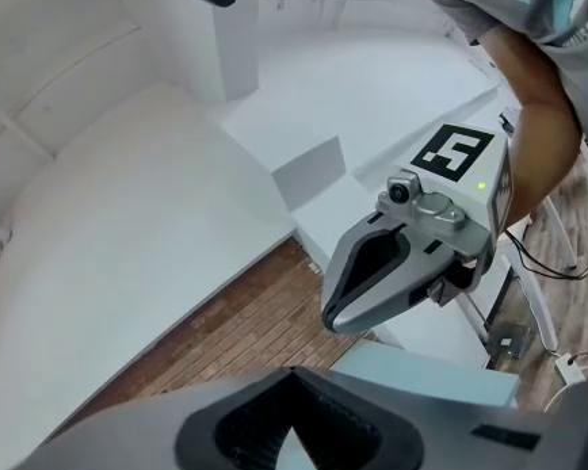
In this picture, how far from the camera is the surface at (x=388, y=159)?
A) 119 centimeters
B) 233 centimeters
A) 119 centimeters
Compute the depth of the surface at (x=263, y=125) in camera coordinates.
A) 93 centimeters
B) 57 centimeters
A) 93 centimeters
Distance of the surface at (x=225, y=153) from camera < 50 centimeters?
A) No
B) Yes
A) No
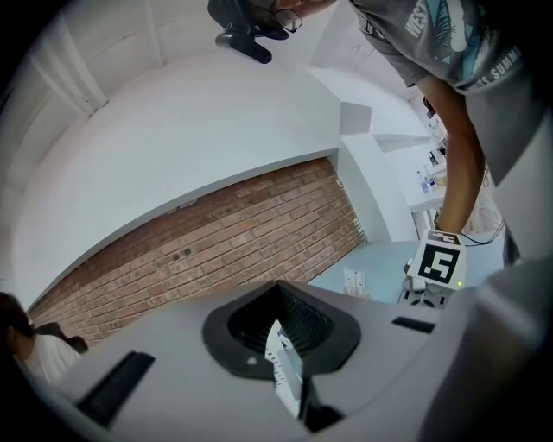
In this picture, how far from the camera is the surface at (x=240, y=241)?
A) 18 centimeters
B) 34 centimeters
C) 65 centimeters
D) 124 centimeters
C) 65 centimeters
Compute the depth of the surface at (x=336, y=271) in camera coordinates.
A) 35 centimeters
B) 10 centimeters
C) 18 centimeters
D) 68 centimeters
D) 68 centimeters
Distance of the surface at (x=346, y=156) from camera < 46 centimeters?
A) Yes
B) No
B) No
